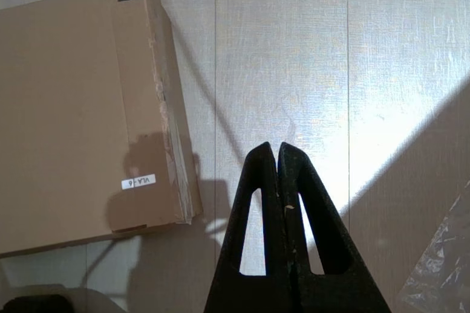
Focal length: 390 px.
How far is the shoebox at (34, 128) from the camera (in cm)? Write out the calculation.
Real size ≈ 29.9 cm
Opposite edges: (13, 7), (56, 246)
Size in pixels = √((56 − 13)² + (246 − 7)²) = 243 px
Distance = focal length × real size ÷ size in pixels = 390 × 29.9 ÷ 243 = 48.0 cm
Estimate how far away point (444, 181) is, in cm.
55.9
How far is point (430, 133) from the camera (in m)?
0.561
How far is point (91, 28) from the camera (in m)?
0.469
